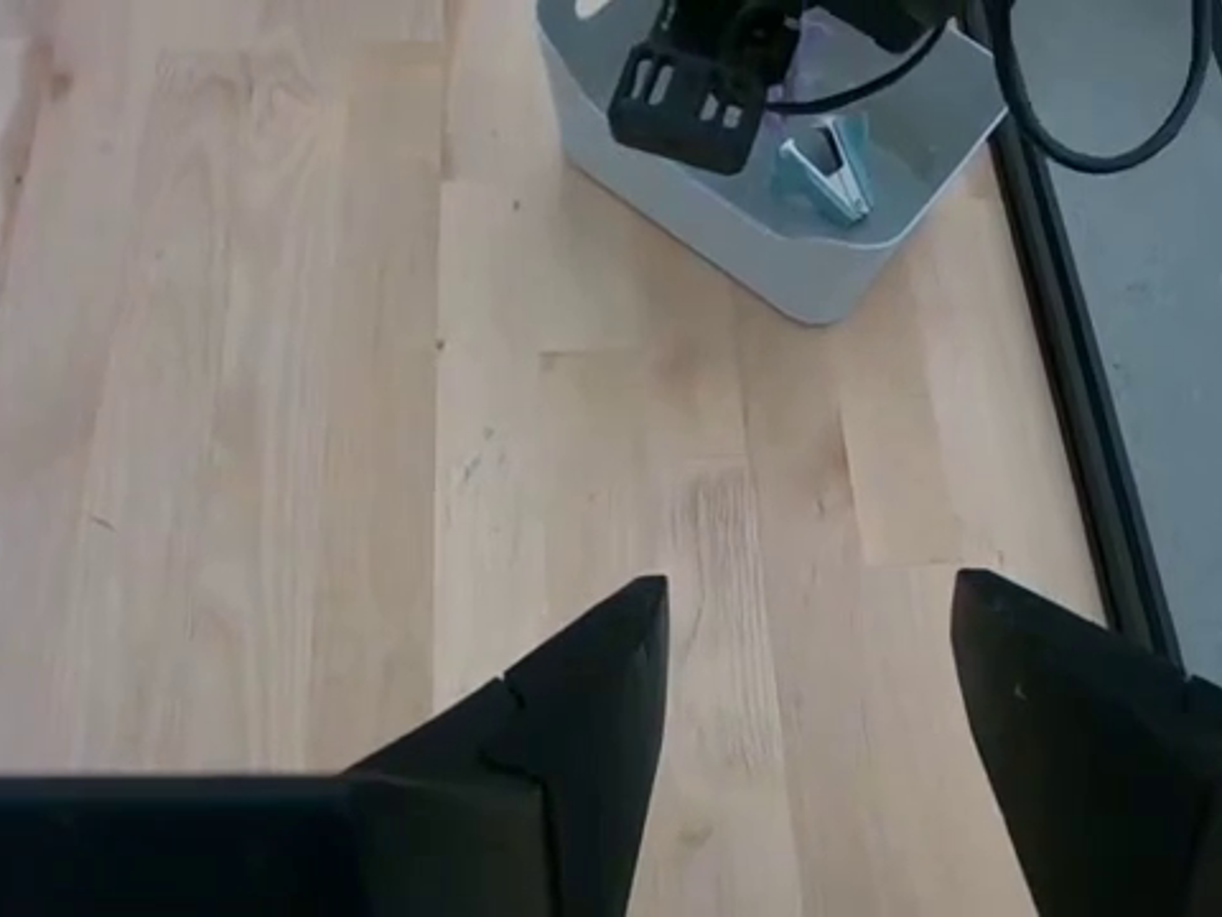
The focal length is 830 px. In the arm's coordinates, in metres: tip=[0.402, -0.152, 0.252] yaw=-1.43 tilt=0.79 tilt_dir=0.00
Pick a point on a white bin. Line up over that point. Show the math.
White bin: at (808, 263)
Going straight down, the gripper lands at: (670, 759)
Offset right in the image ≈ 0.050 m
Offset up in the image ≈ 0.201 m
Image right, in the arm's axes = (cos(yaw), sin(yaw)) = (cos(-1.43), sin(-1.43)) = (0.140, -0.990)
Image up, in the arm's axes = (-sin(yaw), cos(yaw)) = (0.990, 0.140)
Move = offset right · image right + offset up · image up = 0.050 · (0.140, -0.990) + 0.201 · (0.990, 0.140) = (0.206, -0.021) m
Goal = tip + move = (0.402, -0.152) + (0.206, -0.021) = (0.608, -0.173) m
Distance to move = √(0.206² + (-0.021)²) = 0.207 m
Already lined up (within 0.02 m)? 0.207 ≥ 0.02, so no
